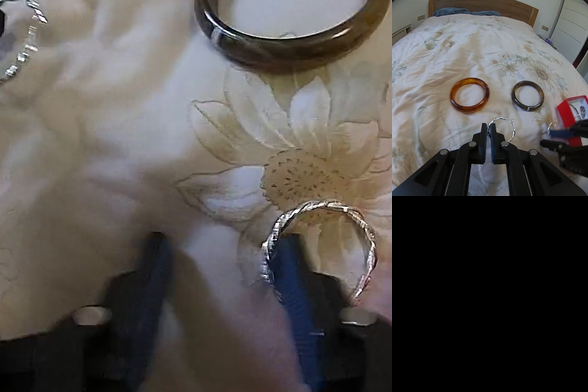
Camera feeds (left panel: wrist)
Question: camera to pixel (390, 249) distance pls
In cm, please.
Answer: around 11.7 centimeters

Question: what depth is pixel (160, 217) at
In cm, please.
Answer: around 12.4 centimeters

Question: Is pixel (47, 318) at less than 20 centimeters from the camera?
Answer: yes

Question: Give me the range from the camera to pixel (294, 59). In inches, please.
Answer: around 4.6 inches

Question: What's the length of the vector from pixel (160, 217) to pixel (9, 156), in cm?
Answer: around 6.7 centimeters

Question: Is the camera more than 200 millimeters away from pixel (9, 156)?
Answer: no

